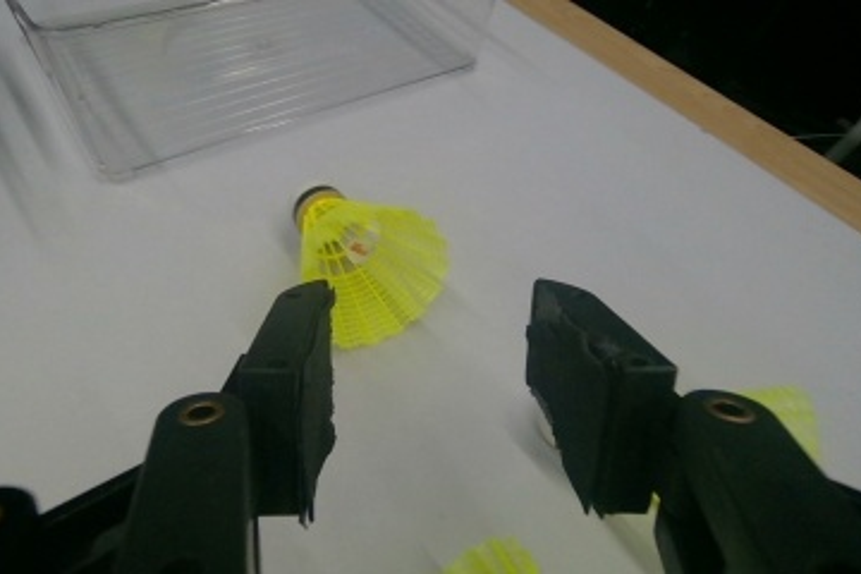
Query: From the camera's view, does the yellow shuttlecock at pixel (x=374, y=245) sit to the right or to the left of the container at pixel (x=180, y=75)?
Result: right
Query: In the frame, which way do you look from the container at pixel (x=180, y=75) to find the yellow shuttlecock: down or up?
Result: down
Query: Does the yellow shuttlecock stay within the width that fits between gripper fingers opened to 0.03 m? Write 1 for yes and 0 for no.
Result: 0
